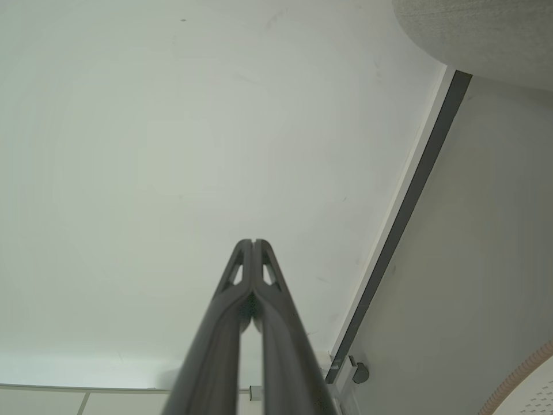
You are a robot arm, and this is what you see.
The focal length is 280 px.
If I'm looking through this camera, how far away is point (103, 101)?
55.1 cm
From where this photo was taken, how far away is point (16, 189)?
60.6 cm
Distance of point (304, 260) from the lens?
81.6 cm
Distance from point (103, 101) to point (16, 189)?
31.4 cm
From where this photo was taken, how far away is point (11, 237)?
66.1 cm
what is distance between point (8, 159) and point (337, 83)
72.6 cm
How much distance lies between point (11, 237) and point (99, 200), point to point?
27.5 cm
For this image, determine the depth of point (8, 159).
57.4 cm
